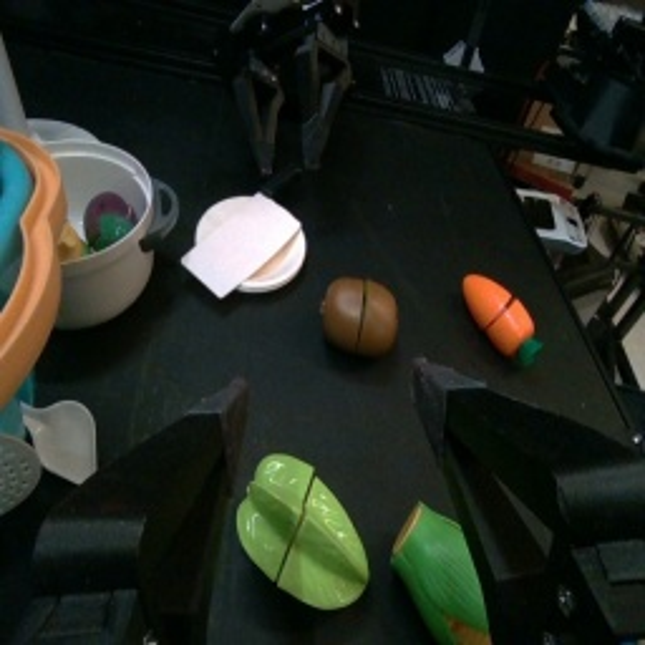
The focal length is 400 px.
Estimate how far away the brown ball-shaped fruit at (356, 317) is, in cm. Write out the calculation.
Physical size ≈ 6.4 cm
Edge pixels: (321, 317), (396, 317)
Size in the image = 396 - 321 = 75 px
Distance = focal length · physical size / size in the image = 400 · 6.4 / 75 = 34.1 cm
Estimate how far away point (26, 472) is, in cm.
21.5
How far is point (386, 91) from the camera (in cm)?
68.1
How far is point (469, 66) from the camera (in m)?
0.782
